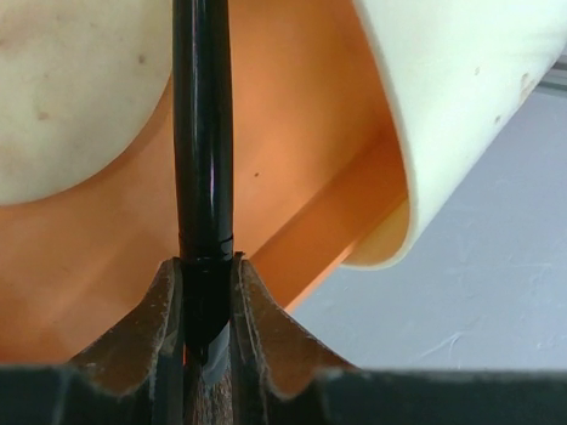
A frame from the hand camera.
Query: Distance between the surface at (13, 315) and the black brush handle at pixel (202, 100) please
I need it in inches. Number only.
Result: 3.7
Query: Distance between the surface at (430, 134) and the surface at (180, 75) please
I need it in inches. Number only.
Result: 2.2
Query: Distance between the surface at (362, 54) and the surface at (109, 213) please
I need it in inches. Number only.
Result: 4.1
